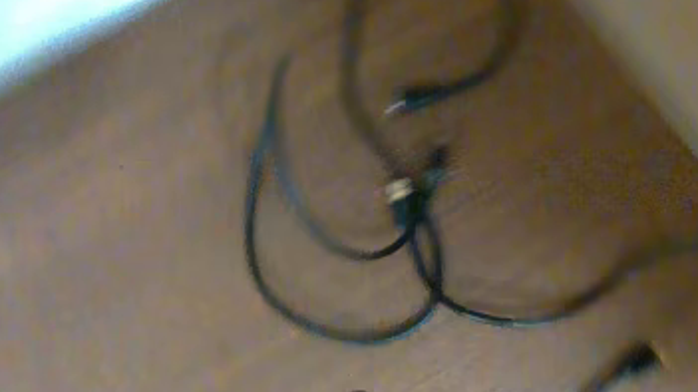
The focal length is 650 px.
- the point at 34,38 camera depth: 20.1 inches
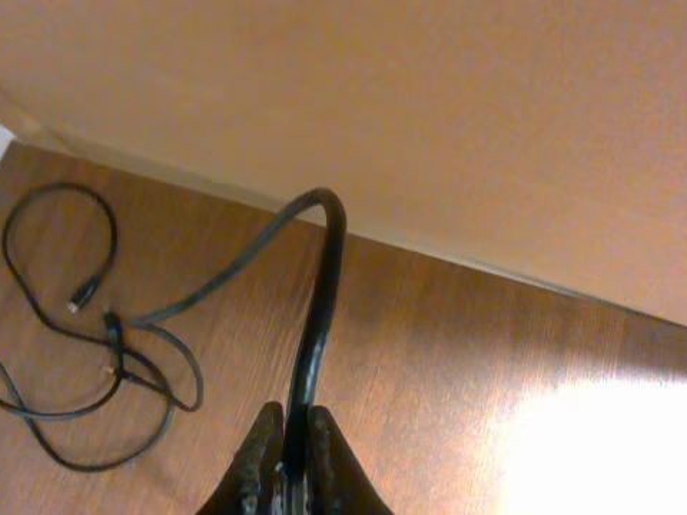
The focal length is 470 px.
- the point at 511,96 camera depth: 9.0 inches
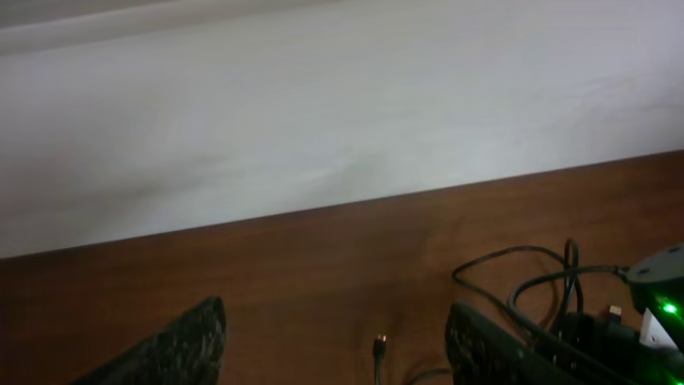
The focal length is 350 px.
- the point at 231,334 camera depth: 20.5 inches
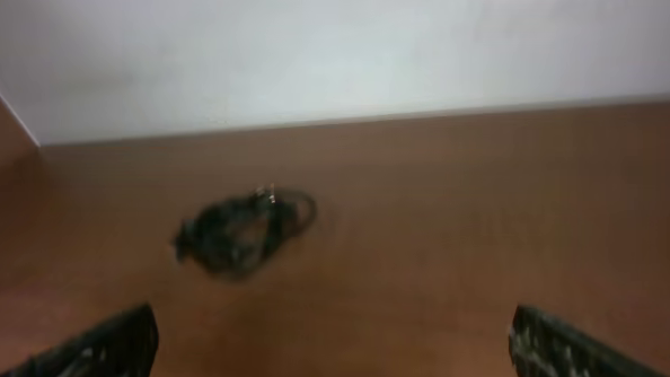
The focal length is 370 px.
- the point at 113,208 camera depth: 21.5 inches
